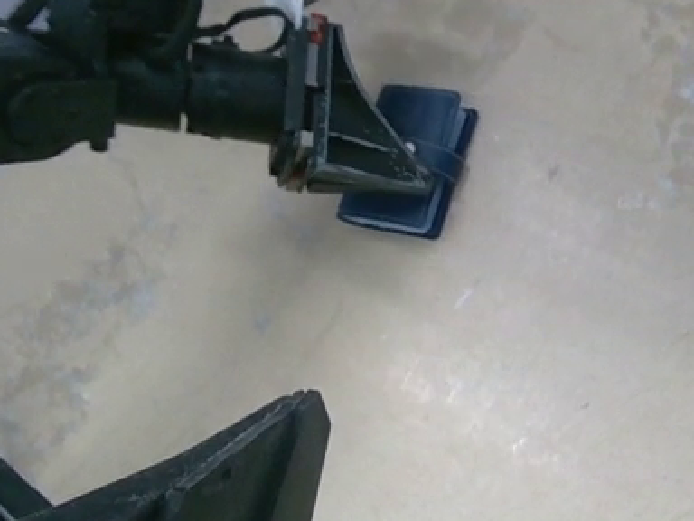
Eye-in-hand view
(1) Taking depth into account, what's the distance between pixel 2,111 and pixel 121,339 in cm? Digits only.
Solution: 25.4
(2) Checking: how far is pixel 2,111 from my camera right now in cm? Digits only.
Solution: 42.7
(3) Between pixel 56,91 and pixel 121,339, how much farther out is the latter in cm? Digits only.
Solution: 20.6
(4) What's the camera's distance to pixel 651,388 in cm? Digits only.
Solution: 44.5
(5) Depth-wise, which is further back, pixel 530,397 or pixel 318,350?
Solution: pixel 318,350
